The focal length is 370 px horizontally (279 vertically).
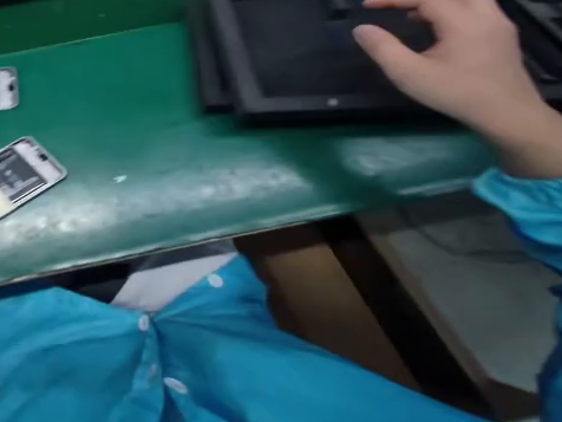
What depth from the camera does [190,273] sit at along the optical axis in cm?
57.9

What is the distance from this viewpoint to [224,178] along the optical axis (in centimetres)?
39.8

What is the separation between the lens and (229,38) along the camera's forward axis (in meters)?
0.362

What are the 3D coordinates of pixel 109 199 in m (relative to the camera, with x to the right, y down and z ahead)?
(-0.150, -0.001, 0.357)

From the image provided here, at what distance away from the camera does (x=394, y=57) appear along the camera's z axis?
1.042ft

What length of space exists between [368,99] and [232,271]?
35.1cm

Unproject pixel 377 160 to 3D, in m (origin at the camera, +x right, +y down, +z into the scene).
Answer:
(0.092, -0.070, 0.469)

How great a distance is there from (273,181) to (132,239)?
15.8 cm

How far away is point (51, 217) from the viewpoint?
33.5 cm

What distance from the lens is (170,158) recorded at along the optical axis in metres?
0.383

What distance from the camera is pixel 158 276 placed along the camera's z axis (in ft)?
1.878

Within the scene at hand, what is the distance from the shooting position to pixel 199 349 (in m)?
0.404

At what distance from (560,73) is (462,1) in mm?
196

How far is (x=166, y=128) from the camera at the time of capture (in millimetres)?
385

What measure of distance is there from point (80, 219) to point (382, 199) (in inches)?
12.50

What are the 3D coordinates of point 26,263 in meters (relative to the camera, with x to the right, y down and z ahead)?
(-0.218, 0.082, 0.326)

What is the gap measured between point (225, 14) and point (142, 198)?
0.275 metres
